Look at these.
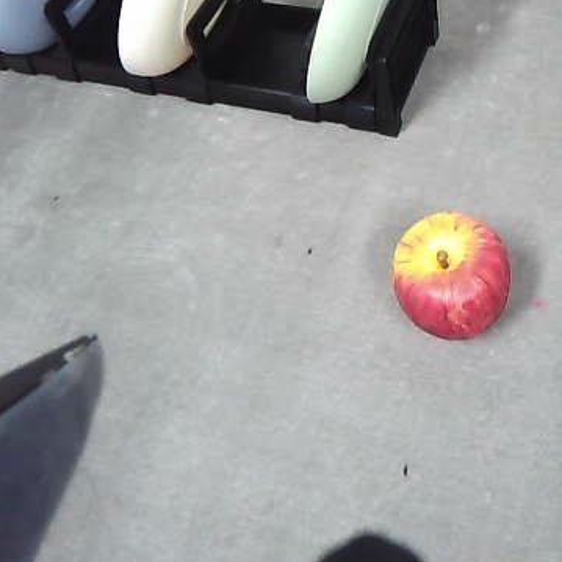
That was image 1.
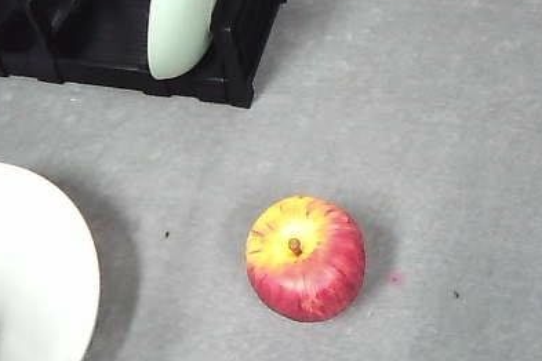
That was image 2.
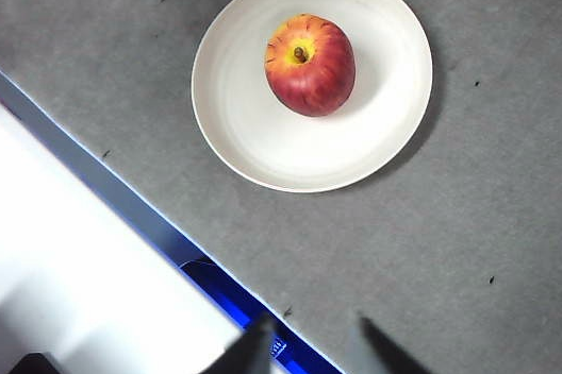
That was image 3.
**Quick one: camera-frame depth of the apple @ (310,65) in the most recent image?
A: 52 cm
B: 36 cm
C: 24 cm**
B

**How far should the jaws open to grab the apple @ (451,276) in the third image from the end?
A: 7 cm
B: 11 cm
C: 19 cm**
A

